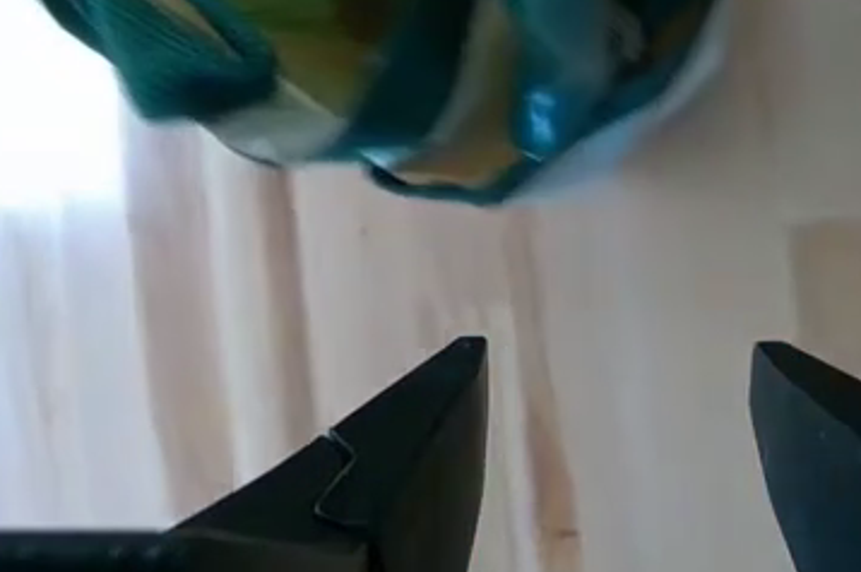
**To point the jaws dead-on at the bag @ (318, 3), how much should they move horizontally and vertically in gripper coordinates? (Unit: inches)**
left by 2.2, up by 1.9

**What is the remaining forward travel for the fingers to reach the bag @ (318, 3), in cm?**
6.5

